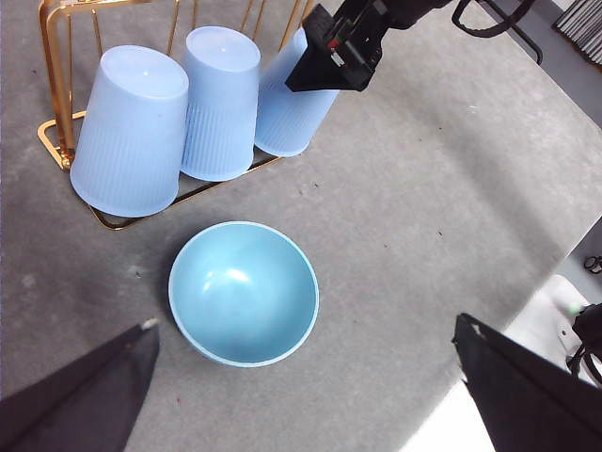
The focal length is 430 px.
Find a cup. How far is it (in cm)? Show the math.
Location: (130, 145)
Edges: (115, 214), (156, 51)
Size in the image = √((156 - 115)² + (214 - 51)²) = 168 px
Actual size ≈ 12.5 cm
Distance from the camera = focal length · actual size / size in the image = 430 · 12.5 / 168 = 32.0 cm
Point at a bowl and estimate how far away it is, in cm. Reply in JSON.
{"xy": [243, 284], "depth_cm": 38.4}
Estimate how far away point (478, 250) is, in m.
0.531
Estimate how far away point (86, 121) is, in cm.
30.2
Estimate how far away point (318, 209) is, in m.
0.472
